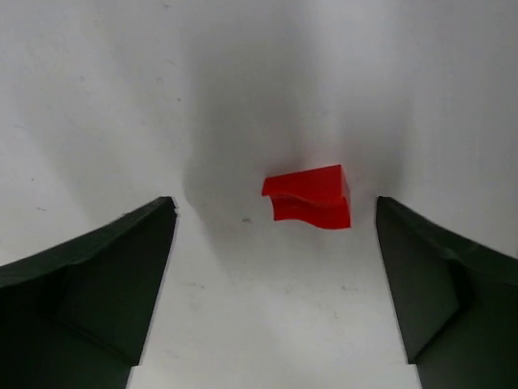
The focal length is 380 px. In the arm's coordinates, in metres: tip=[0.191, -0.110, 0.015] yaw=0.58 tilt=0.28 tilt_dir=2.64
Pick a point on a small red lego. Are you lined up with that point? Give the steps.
Small red lego: pixel (311, 196)
Where the gripper would land: (273, 205)
Offset right in the picture ≈ 0.015 m
Offset up in the picture ≈ 0.013 m
Picture right, in the arm's axes = (cos(yaw), sin(yaw)) = (cos(0.58), sin(0.58)) = (0.836, 0.548)
Picture up, in the arm's axes = (-sin(yaw), cos(yaw)) = (-0.548, 0.836)
Move = offset right * picture right + offset up * picture up = 0.015 * (0.836, 0.548) + 0.013 * (-0.548, 0.836) = (0.005, 0.019) m
Target = tip + move = (0.191, -0.110) + (0.005, 0.019) = (0.196, -0.091) m
Length of the move = sqrt(0.005^2 + 0.019^2) = 0.01965 m
Lined up (within 0.02 m)? 0.01965 < 0.02, so yes
